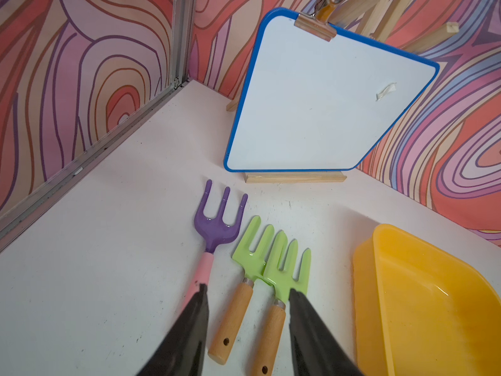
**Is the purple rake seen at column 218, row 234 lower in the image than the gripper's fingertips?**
no

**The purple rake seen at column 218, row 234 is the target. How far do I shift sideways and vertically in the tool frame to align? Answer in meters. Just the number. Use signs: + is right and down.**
[-0.042, 0.112]

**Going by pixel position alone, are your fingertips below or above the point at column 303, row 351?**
above

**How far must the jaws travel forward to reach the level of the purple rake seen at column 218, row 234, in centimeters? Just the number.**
18.4

